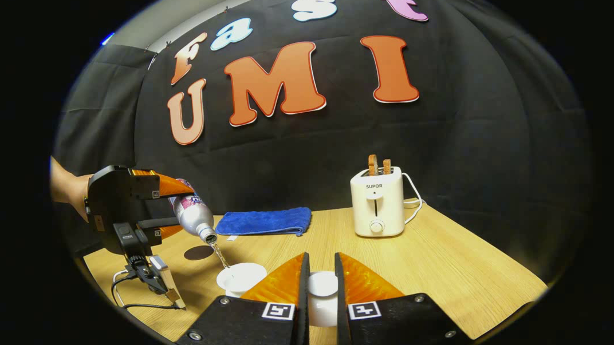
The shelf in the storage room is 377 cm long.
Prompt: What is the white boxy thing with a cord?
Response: A toaster

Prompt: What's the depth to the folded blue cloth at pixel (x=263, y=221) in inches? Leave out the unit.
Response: 20.8

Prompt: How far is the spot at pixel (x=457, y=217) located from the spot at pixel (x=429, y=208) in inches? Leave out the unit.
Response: 7.3

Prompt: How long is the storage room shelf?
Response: The storage room shelf is 377 cm long.

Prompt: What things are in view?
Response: A toaster with bread, a blue cloth, a bottle, a white dish, two grippers and letters on a black curtain are in view.

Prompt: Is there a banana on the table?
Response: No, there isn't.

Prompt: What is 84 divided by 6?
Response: It is 14.

